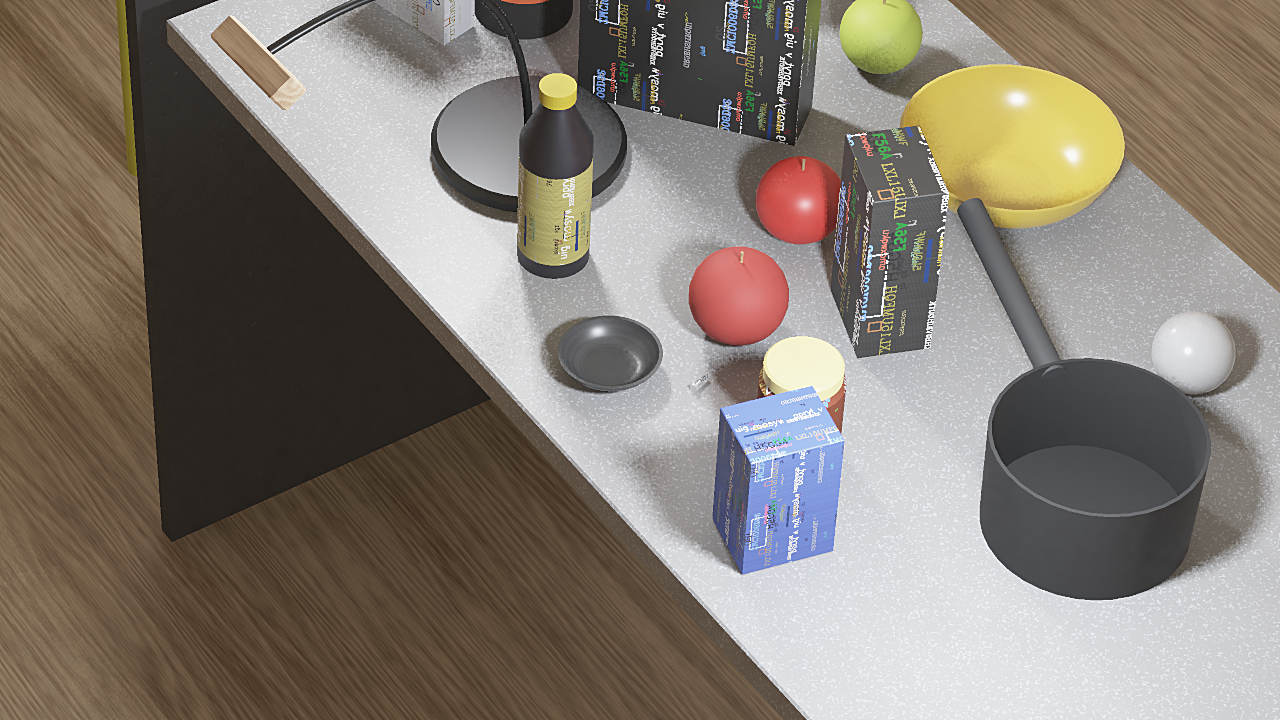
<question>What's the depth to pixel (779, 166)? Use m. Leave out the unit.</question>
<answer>3.26</answer>
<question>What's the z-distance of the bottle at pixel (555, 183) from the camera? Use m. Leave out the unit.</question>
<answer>3.18</answer>
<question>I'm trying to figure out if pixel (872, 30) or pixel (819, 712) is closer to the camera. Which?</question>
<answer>pixel (819, 712)</answer>
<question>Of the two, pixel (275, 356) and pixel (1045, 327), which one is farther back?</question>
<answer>pixel (275, 356)</answer>
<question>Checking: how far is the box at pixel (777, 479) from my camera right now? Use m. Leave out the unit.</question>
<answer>2.96</answer>
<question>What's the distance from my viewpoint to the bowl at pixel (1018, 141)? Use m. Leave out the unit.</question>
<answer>3.38</answer>
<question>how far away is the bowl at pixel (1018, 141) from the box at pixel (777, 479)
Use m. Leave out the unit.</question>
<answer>0.55</answer>
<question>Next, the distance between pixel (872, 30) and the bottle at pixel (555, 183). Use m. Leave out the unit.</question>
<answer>0.38</answer>
